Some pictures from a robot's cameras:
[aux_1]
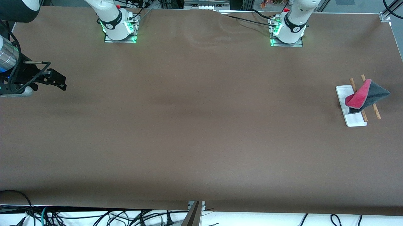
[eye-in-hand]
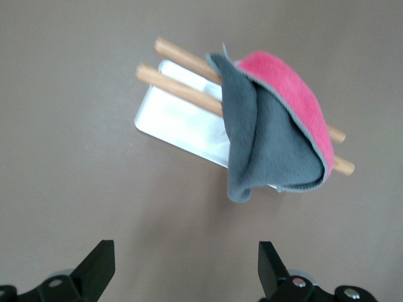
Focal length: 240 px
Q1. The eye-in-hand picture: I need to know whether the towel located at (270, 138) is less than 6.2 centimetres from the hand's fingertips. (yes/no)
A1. no

